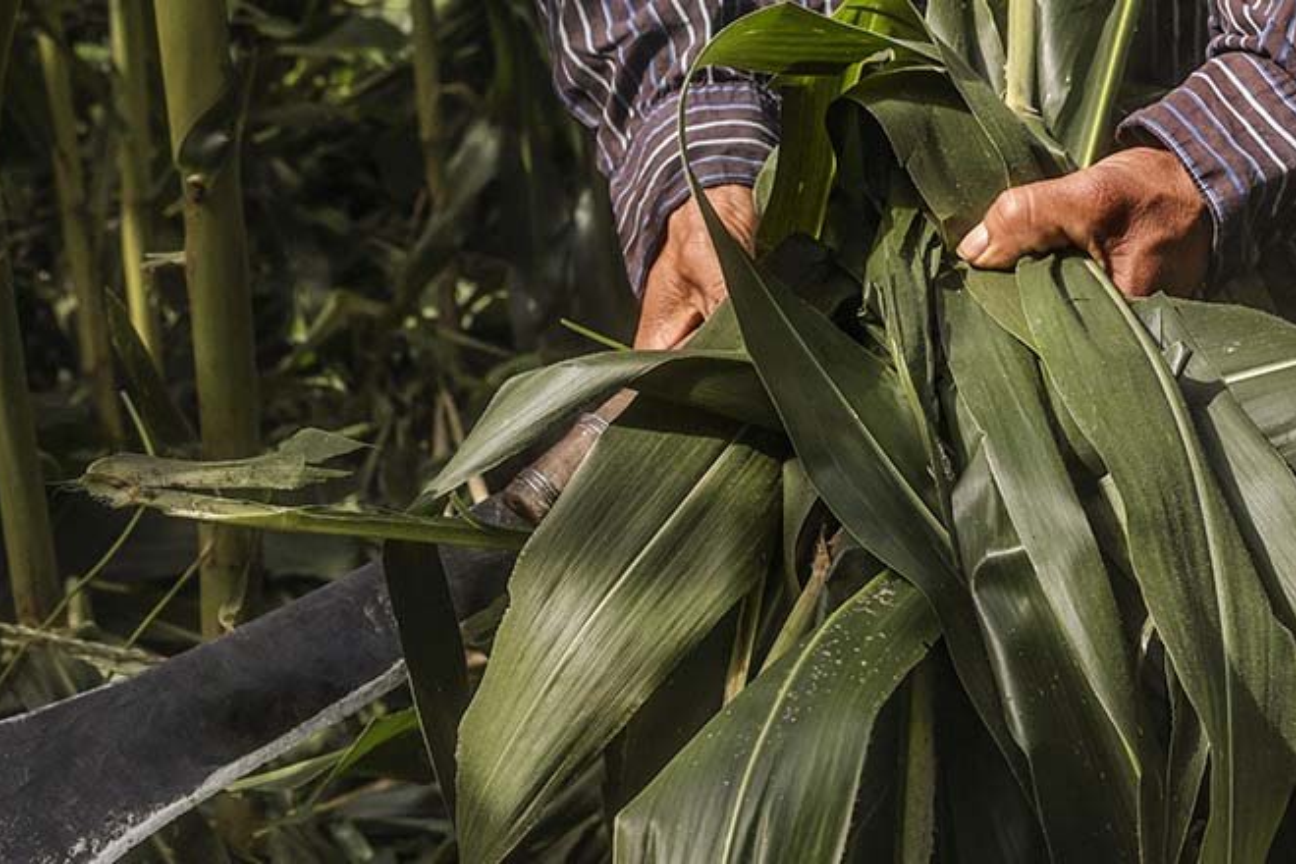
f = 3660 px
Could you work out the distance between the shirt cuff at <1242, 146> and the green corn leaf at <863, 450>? ~0.21 metres.
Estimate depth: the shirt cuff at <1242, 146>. ~1.47 metres.
